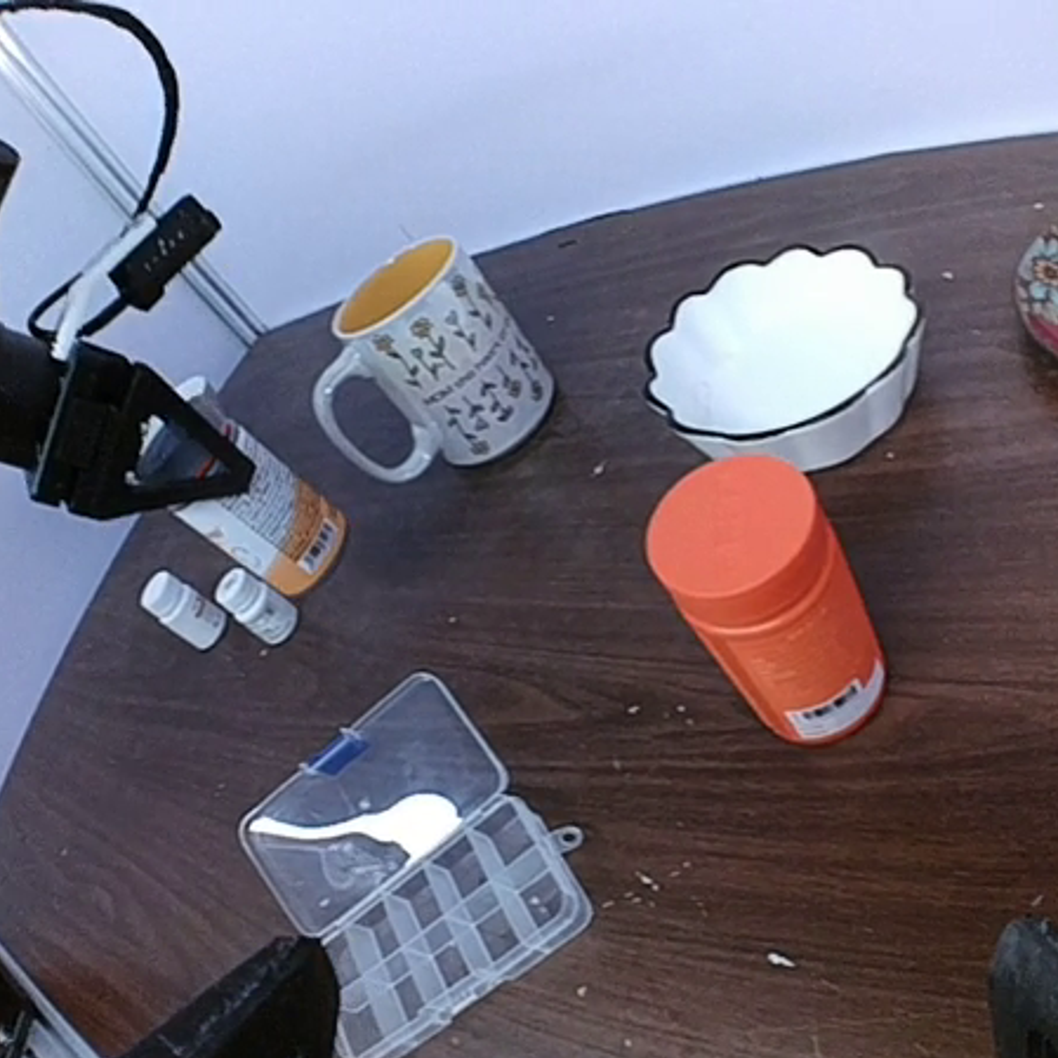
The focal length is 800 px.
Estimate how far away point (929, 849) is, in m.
0.250
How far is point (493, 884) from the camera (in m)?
0.294
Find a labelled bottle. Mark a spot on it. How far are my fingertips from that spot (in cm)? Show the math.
Where the fingertips would meet: at (662, 988), depth ≈ 9.2 cm
Labelled bottle: at (745, 552), depth ≈ 21.9 cm
Ahead = object depth - fingertip depth = 21.9 - 9.2 = 12.7 cm
Right of the fingertips ≈ 2.5 cm
Down from the fingertips ≈ -5.7 cm
Distance = √(ahead² + right² + down²) = √(12.7² + 2.5² + (-5.7)²) = 14.1 cm
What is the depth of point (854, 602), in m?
0.248
